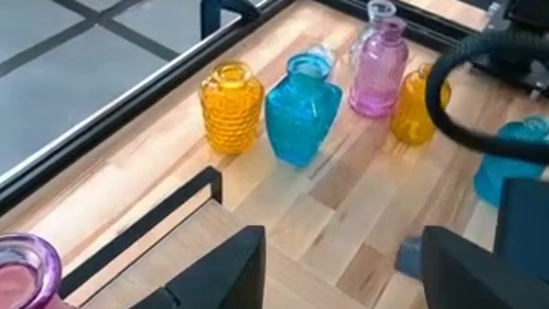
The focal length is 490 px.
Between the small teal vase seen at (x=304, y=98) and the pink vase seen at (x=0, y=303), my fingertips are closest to the pink vase.
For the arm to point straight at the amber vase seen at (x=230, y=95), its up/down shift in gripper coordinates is 2.3 inches down.
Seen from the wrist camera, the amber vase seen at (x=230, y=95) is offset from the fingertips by 3.6 inches to the left.
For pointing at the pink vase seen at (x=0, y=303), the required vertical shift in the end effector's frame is down.
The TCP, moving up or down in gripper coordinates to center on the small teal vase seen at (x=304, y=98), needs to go 2.3 inches down.
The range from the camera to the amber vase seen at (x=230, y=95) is 20.9 inches.
